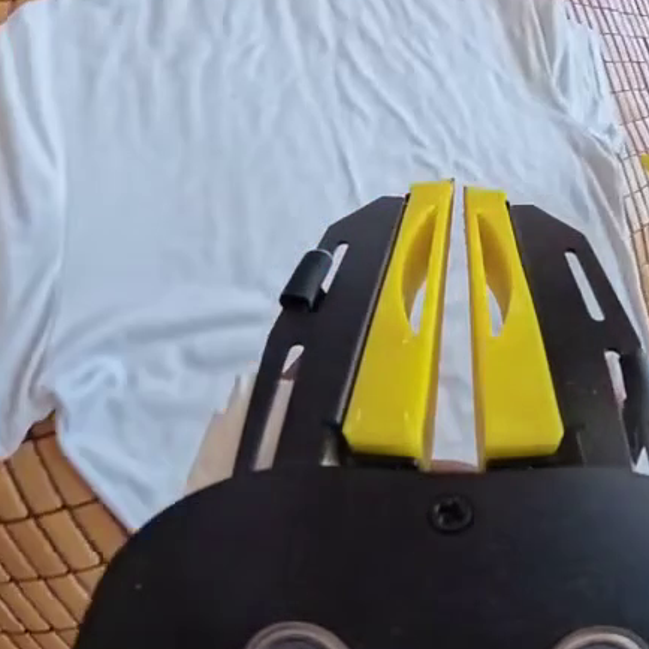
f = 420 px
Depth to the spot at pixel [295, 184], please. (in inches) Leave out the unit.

9.5

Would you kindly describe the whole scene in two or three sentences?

A pale, wrinkled shirt is spread out on a brown mat made of many small tiles. In the foreground is a black gripper with two yellow fingers, reaching out over the fabric.

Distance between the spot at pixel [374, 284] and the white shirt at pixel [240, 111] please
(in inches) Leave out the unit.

7.4

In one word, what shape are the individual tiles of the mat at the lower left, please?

Rectangular

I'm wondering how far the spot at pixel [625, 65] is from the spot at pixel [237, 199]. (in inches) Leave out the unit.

18.6

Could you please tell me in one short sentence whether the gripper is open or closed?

The gripper is slightly open, with a narrow gap between its jaws.

